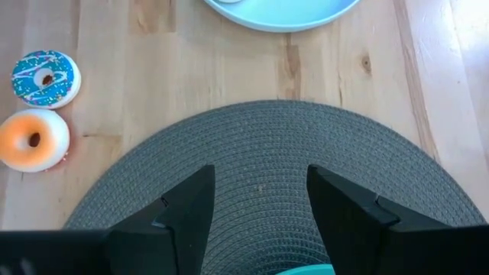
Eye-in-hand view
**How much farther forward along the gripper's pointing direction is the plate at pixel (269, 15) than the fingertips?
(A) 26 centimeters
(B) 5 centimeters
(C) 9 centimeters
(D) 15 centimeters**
(D)

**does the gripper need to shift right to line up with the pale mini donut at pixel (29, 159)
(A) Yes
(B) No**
(B)

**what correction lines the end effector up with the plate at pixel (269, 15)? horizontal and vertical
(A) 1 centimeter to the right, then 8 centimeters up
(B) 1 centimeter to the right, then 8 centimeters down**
(A)

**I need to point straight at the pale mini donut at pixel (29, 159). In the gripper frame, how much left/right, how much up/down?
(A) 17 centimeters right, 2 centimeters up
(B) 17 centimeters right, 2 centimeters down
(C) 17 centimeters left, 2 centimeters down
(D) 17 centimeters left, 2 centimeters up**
(C)

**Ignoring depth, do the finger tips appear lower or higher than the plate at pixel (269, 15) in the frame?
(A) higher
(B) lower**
(B)

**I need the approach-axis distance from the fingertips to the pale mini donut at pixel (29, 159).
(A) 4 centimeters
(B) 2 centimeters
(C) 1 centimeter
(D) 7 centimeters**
(D)

